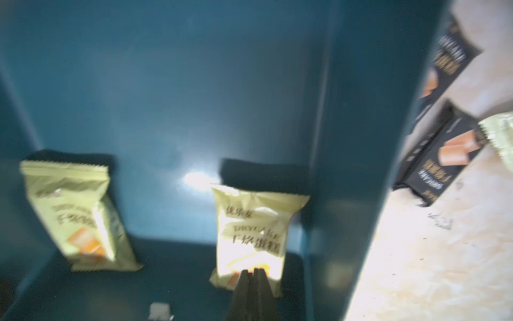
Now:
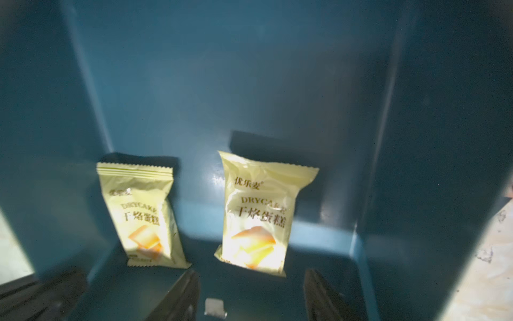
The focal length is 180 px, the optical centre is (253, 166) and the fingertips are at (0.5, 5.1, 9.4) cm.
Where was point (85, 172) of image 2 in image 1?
[7, 172]
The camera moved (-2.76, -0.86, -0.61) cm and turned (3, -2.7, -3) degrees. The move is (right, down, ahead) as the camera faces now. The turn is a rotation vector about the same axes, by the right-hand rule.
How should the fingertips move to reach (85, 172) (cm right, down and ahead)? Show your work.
Match in image 1: (7, 172)
Lens distortion: small
With the camera's turn undone = (7, 172) rotated by (-3, 2.7, 3) degrees = (29, 169)
Parallax in x = 29 - 85 = -56 px
Pixels from centre = 29 - 253 = -224 px
Depth = (focal length * move right - pixels from centre * move ahead) / parallax = (180 * (-2.76) - (-224) * (-0.61)) / (-56) = (-496.8 - 136.64) / (-56) = -633.44 / (-56) = 11.3 cm
Right of the camera = (x - centre x) * depth / focal length = (85 - 253) * 11.3 / 180 = -10.5 cm
Down from the camera = (y - centre y) * depth / focal length = (172 - 166) * 11.3 / 180 = 0.4 cm
From the fingertips = (right, down, depth) - fingertips = (-10.5, 0.4, 11.3) - (0.5, 5.1, 9.4) = (-11.0, -4.7, 1.9) cm
Would closing now pinch that exact spot? no
